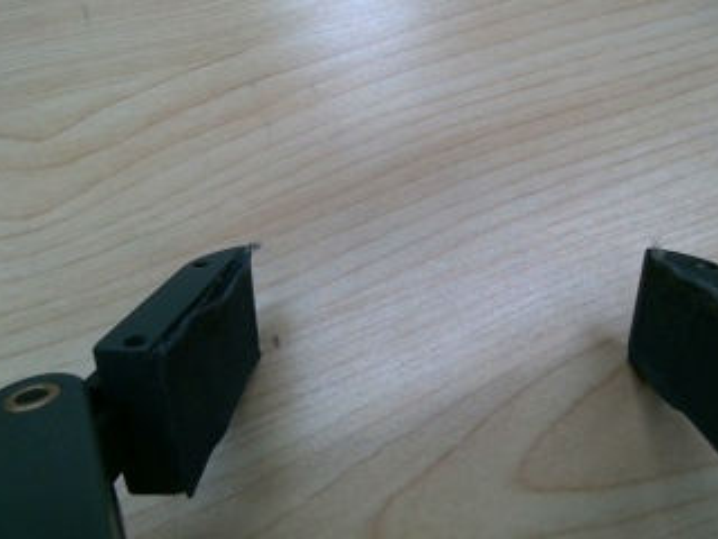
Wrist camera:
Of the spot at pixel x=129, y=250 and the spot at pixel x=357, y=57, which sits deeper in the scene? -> The spot at pixel x=357, y=57.
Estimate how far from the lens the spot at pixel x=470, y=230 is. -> Around 4.6 inches.
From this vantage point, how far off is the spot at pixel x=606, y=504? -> Around 3.5 inches.
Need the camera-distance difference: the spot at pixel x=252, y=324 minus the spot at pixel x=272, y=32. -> Around -2.3 inches.
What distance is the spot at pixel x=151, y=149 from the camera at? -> Around 5.3 inches.
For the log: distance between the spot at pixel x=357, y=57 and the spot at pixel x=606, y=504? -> Around 5.2 inches.
